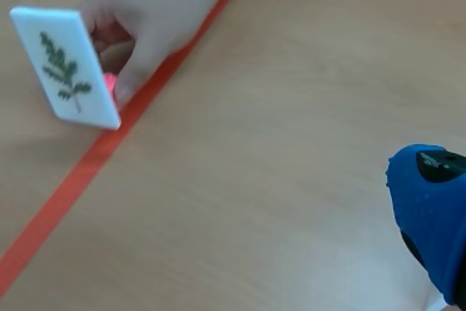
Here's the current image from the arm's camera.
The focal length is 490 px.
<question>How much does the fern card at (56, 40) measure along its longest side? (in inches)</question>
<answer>3.7 in</answer>
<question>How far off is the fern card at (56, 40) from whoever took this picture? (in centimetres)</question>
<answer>33.9 cm</answer>
